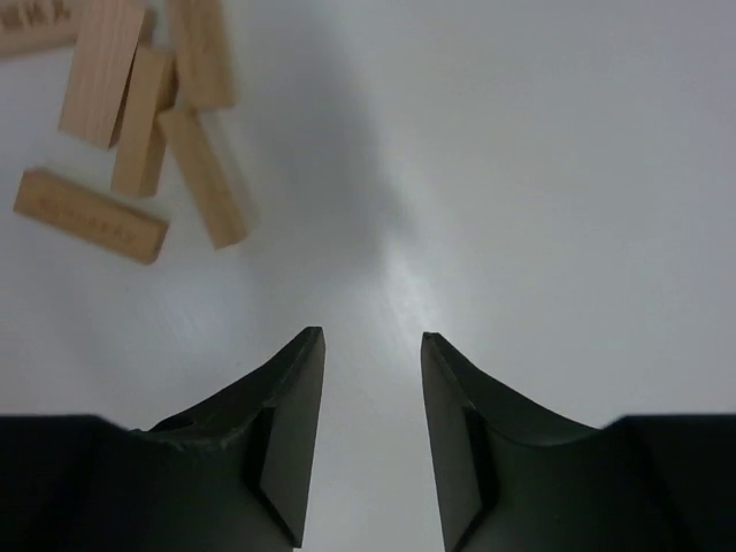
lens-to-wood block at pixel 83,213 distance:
9.7 inches
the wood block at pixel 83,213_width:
1.0 inches
